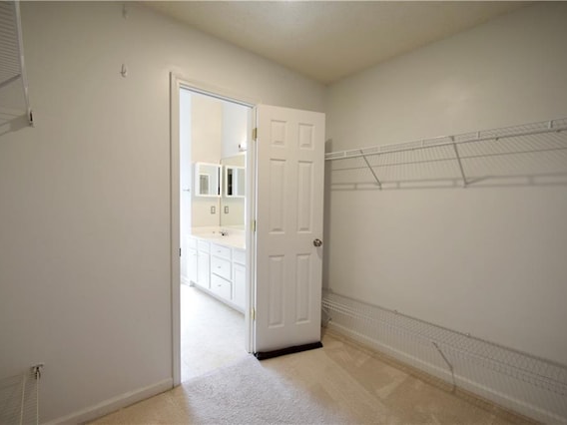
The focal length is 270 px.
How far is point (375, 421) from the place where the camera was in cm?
162

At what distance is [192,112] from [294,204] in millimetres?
2871

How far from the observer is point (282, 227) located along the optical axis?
7.59 ft

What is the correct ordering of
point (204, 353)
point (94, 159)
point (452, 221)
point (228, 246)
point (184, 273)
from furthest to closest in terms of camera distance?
point (184, 273)
point (228, 246)
point (204, 353)
point (452, 221)
point (94, 159)

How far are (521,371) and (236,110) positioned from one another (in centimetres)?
414

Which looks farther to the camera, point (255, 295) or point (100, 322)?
point (255, 295)

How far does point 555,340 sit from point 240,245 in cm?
262

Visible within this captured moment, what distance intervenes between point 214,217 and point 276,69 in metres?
2.67

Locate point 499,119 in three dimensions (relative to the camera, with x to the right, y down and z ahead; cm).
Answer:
(142, -61, 177)

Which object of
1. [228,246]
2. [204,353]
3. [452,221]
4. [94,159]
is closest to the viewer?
[94,159]

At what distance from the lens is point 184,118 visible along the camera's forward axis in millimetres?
4323

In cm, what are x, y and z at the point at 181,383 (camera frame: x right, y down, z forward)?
(-73, 121, 192)

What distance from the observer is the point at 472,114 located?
1878 millimetres

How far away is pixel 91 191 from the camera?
157 centimetres

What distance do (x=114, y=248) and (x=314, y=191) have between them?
5.18 feet

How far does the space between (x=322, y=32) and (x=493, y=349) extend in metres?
2.49

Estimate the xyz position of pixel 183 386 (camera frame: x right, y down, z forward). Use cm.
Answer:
(-70, 122, 189)

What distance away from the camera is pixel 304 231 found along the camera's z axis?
94.6 inches

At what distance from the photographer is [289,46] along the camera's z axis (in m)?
2.13

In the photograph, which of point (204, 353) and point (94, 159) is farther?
point (204, 353)

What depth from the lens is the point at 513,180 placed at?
171 cm

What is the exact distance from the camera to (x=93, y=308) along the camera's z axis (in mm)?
1593

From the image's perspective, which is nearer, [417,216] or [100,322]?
[100,322]
